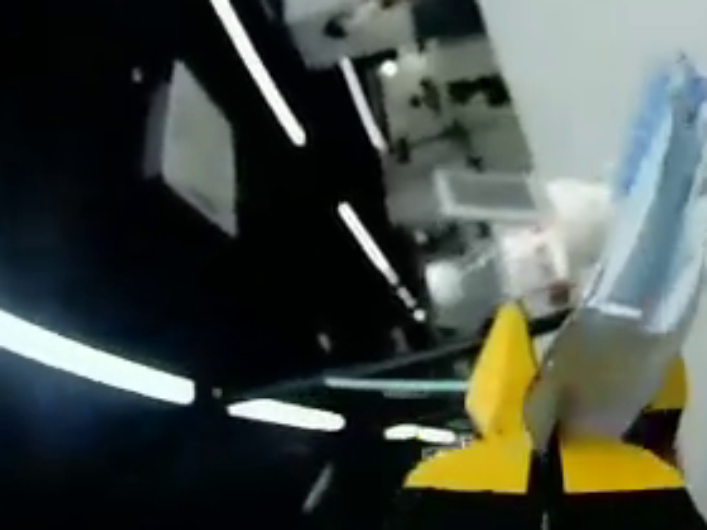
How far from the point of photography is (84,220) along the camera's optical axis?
272.1cm

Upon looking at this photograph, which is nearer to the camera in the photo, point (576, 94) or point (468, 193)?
point (576, 94)

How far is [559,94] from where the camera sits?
533 millimetres

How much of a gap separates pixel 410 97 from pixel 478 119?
638mm

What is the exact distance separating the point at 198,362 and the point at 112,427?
3.380ft

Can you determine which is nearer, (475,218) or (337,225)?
(475,218)

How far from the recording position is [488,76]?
13.526ft

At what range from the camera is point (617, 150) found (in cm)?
39.1

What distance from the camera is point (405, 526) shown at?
0.08m

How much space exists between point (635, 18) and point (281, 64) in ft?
15.37

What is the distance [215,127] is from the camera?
356.7 cm

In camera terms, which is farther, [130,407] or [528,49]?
[130,407]

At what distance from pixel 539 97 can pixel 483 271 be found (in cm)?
35.5

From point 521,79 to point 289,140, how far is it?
14.188ft

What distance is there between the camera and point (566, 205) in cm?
31.4

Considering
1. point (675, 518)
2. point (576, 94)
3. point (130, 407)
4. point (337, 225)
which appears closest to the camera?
point (675, 518)

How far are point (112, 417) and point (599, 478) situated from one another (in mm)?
2844

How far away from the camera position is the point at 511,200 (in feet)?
4.99

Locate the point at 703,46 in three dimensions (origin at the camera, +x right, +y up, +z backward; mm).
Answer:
(170, 109, -208)

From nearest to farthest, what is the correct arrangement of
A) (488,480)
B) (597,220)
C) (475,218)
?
(488,480)
(597,220)
(475,218)

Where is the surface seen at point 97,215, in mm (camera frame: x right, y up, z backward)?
(-1502, 217, -2818)

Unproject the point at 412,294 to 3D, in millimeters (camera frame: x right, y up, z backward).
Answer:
(606, -297, -5492)

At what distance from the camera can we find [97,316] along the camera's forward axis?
8.896ft
